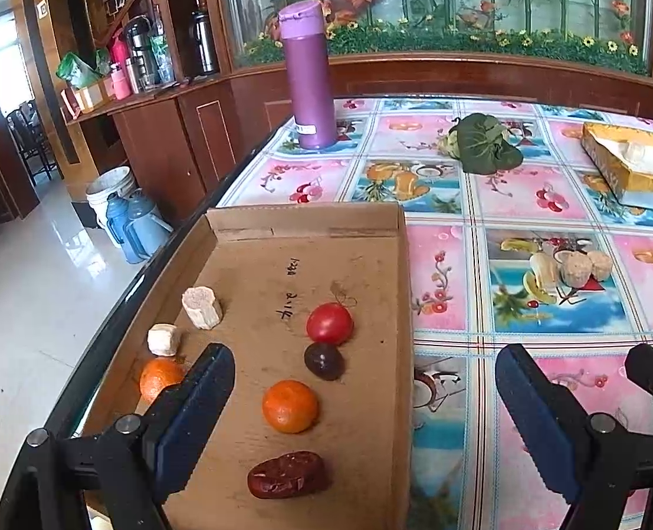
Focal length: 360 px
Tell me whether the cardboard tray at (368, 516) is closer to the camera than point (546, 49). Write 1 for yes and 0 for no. 1
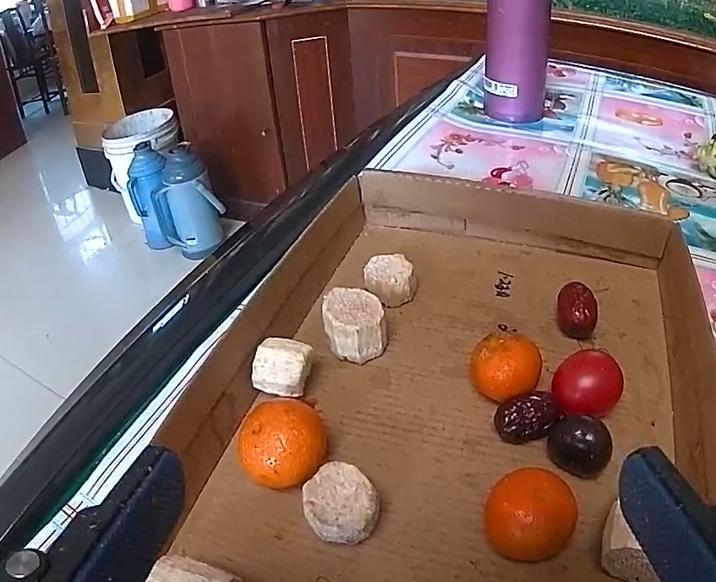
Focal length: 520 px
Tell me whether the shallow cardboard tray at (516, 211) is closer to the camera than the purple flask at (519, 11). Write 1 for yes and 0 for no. 1
